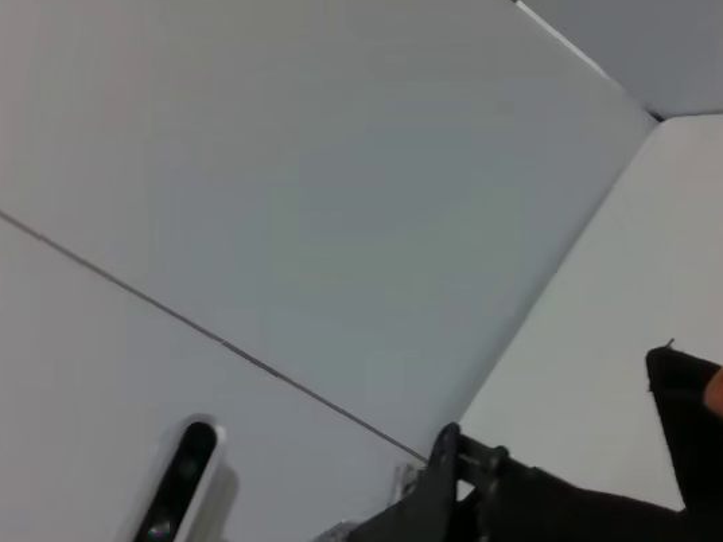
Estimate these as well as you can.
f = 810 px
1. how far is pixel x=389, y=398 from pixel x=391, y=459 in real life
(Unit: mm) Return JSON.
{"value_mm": 61}
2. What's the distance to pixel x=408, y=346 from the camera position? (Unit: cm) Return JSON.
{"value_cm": 77.4}
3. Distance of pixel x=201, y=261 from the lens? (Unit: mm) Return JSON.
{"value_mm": 715}
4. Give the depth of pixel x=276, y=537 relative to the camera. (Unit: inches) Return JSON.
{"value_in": 30.7}
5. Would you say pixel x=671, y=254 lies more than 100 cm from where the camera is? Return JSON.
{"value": false}
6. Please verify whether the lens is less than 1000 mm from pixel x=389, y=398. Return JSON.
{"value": true}
